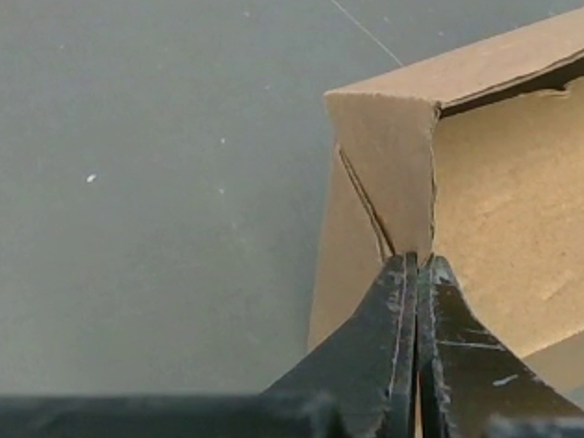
Q1. Estimate the distance between the camera and pixel (568, 244).
[A] 16cm
[B] 28cm
A1. [A] 16cm

Q2. Need depth of pixel (490, 234) from the camera.
[A] 16cm
[B] 101cm
[C] 29cm
[D] 55cm
A2. [A] 16cm

Q3. For this photo, is pixel (308, 368) or pixel (286, 260) closer to the camera?
[A] pixel (308, 368)
[B] pixel (286, 260)
A3. [A] pixel (308, 368)

